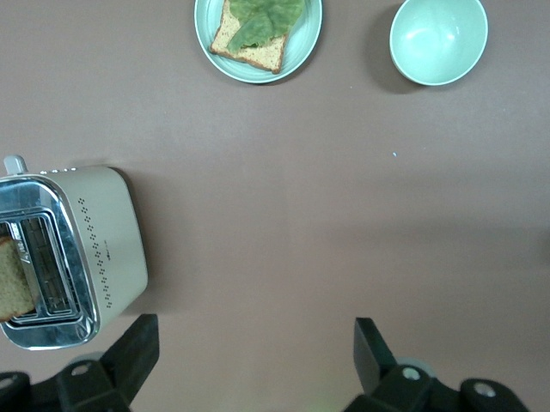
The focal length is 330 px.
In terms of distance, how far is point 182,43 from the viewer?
1.806 ft

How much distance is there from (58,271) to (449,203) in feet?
2.02

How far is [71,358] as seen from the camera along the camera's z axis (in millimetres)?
682

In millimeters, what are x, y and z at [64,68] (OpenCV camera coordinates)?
(-370, -246, 573)

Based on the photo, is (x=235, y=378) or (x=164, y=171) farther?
(x=235, y=378)

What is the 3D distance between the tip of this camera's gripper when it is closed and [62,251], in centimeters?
40.2

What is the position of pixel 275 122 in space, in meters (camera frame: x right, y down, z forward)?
(-0.004, -0.148, 0.562)

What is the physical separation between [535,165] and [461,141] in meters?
0.13

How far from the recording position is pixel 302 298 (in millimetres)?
617

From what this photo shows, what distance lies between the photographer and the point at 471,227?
56.6 centimetres

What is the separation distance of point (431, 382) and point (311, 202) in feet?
1.59

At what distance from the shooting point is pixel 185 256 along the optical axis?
0.62 meters

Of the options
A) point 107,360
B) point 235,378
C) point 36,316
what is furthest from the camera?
point 235,378

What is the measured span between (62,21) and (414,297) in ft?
2.55

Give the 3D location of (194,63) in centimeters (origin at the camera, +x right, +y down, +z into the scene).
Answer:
(-13.9, -24.4, 55.5)

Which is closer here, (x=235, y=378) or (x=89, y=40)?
(x=89, y=40)

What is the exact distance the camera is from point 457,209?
56.2cm

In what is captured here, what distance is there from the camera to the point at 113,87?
57.3 cm

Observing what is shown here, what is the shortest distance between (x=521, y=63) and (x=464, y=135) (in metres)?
0.13

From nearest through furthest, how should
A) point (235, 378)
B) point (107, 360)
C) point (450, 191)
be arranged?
point (107, 360), point (450, 191), point (235, 378)

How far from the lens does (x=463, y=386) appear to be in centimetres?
10.0

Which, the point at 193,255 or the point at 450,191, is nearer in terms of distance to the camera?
the point at 450,191

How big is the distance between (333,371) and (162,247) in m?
0.40

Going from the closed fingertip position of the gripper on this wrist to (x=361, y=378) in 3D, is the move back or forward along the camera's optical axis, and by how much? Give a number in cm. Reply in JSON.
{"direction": "back", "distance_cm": 2.8}

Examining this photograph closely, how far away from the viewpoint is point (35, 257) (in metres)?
0.46

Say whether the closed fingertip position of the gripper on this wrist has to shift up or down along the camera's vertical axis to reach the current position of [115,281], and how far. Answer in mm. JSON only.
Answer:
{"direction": "down", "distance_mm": 50}

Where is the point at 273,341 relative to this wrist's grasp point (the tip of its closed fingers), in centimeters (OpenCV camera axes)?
(0.3, 19.1, 47.4)
